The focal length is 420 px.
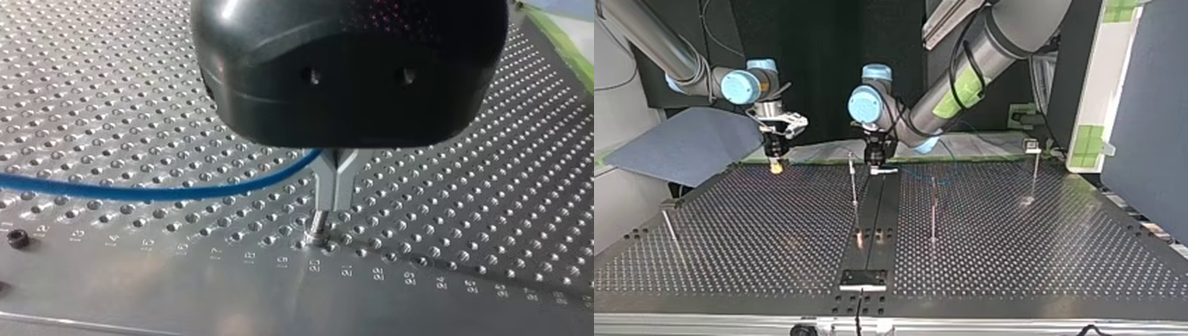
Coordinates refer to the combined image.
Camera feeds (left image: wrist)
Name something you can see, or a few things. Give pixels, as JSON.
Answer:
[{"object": "blue cable", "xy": [140, 192]}]

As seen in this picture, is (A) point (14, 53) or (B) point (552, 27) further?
(B) point (552, 27)

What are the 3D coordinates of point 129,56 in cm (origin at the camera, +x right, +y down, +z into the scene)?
(-16.3, -11.8, 40.4)

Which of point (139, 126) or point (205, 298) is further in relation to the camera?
point (139, 126)

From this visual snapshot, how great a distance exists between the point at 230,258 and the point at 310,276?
0.160 ft

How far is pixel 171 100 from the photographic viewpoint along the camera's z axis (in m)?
0.363

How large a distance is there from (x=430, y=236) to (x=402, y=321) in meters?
0.074

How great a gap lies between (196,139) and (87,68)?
0.437 feet

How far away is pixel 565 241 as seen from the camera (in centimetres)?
31.5

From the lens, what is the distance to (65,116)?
12.74 inches

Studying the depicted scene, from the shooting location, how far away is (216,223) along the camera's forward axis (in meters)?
0.272

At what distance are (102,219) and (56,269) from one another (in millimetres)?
41

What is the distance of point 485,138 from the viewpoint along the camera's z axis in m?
0.404

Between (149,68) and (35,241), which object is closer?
(35,241)

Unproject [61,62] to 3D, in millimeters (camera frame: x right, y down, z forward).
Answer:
(-213, -105, 377)

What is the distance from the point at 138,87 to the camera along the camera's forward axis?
1.218ft

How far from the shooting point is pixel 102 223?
0.845 feet

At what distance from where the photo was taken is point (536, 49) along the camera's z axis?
603 mm
